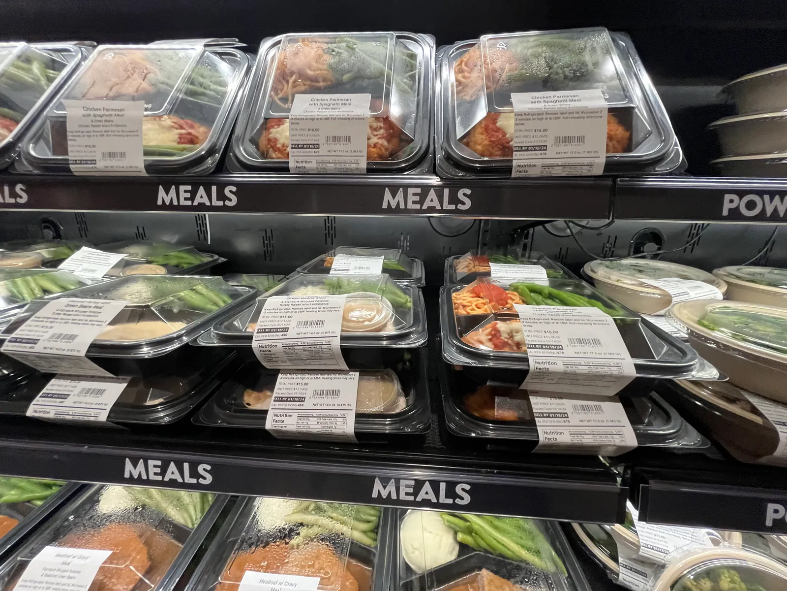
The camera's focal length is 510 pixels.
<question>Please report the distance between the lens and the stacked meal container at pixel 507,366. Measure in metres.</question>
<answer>0.397</answer>
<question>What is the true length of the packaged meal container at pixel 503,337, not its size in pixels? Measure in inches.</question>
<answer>9.7</answer>
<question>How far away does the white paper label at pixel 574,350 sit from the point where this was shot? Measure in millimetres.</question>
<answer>386</answer>
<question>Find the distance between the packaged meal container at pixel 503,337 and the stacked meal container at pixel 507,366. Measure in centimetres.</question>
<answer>3.7</answer>
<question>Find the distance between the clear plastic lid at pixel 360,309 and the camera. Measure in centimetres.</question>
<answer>45.5</answer>
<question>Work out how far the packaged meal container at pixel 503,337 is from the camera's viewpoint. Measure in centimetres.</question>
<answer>42.7</answer>
